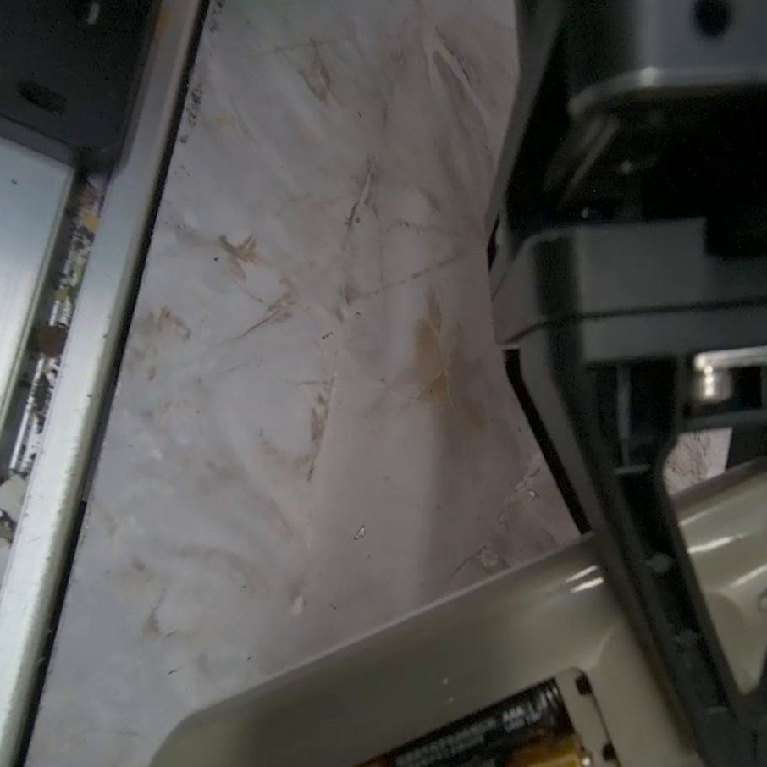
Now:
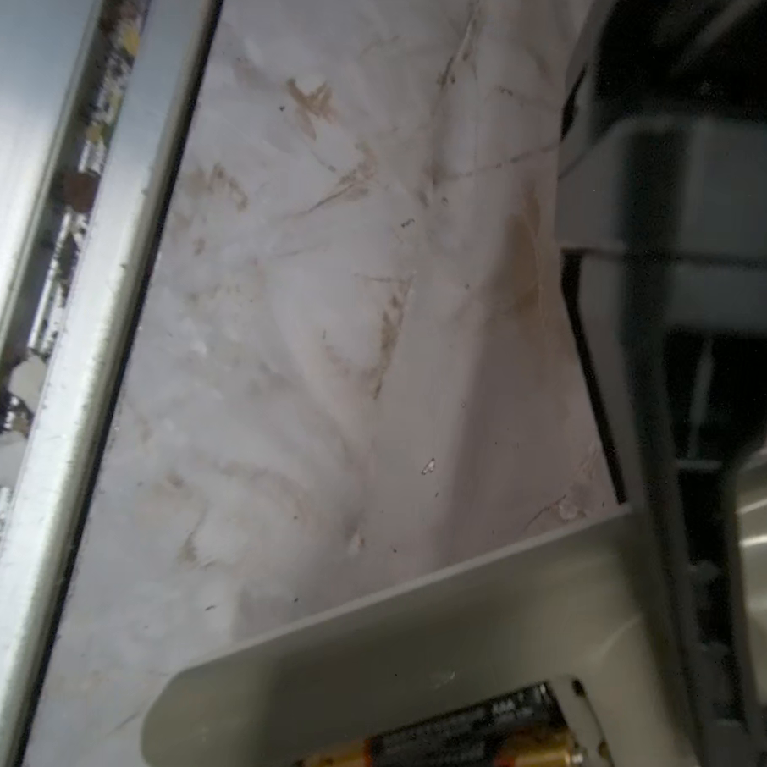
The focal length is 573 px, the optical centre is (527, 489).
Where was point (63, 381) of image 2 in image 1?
[41, 492]
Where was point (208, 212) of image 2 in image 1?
[158, 345]
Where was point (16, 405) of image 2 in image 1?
[0, 517]
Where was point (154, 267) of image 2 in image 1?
[115, 393]
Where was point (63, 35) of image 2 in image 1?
[37, 225]
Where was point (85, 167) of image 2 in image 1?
[54, 321]
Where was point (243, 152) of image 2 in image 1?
[185, 296]
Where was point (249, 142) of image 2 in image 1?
[190, 287]
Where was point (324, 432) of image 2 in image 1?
[266, 512]
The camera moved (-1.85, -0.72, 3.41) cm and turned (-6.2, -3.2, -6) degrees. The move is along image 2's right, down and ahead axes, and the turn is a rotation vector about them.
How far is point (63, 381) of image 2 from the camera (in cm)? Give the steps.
Match in image 1: (41, 492)
Lens distortion: small
Corrected for the turn = (41, 492) rotated by (6.2, 3.2, 6) degrees = (95, 384)
Disparity in x = 95 − 63 = 32 px
Pixels from centre = 95 − 527 = -432 px
Depth = (focal length × move right − pixels from centre × move ahead) ÷ disparity = (573 × (-1.85) − (-432) × 3.41) ÷ 32 = (-1060.05 − (-1473.12)) ÷ 32 = 413.07 ÷ 32 = 12.9 cm
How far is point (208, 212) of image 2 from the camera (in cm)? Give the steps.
Match in image 1: (158, 345)
Lens distortion: small, but non-square pixels can throw off triangulation
Depth ≈ 14.4 cm
